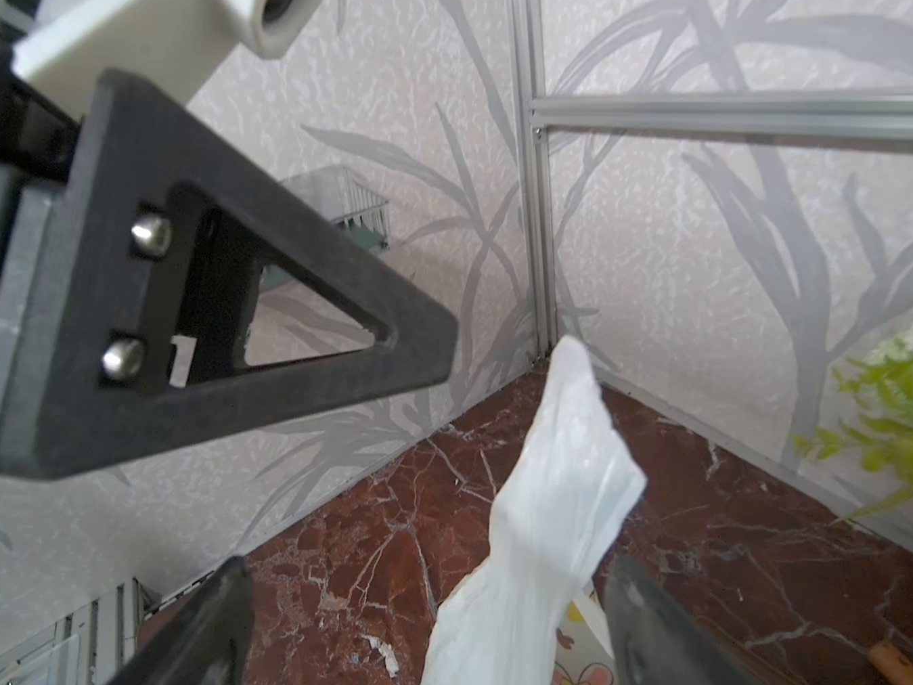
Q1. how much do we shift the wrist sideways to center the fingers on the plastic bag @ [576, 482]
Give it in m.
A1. 0.048 metres to the right

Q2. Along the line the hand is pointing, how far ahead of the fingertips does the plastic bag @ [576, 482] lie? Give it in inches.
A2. approx. 1.8 inches

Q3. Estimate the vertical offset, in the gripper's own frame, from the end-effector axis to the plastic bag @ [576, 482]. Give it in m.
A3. 0.022 metres down

